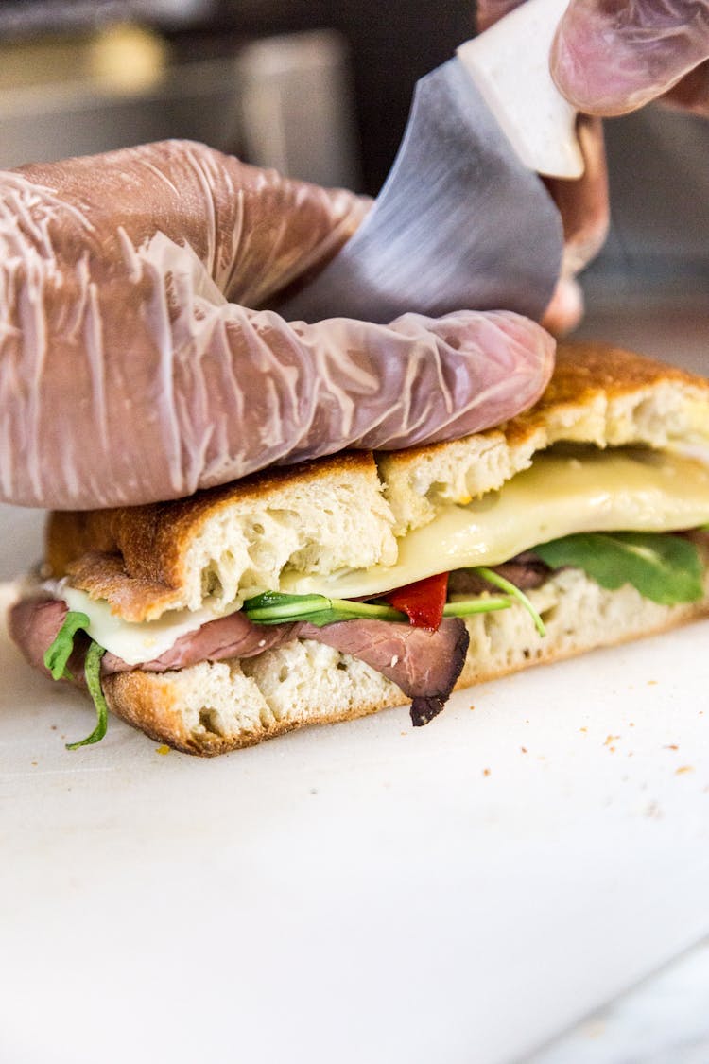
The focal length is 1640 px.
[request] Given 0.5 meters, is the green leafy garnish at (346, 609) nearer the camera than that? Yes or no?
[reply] yes
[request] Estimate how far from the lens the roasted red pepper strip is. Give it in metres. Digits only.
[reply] 0.374
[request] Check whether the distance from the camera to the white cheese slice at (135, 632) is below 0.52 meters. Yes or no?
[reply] yes
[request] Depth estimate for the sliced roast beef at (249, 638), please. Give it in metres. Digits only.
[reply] 0.362
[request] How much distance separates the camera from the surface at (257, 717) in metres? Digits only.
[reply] 0.364
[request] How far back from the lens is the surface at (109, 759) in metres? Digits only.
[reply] 0.364
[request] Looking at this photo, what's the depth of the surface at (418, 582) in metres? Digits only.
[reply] 0.378
